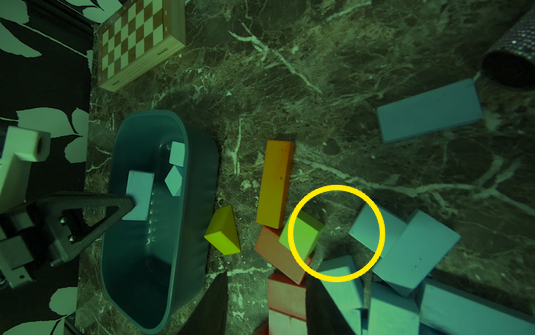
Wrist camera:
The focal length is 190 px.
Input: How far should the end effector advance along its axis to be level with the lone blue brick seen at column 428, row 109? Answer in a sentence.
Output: The gripper's remaining advance to be level with the lone blue brick seen at column 428, row 109 is 4 inches.
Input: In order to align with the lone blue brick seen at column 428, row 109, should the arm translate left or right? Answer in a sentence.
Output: To center on the lone blue brick seen at column 428, row 109, the arm must translate right.
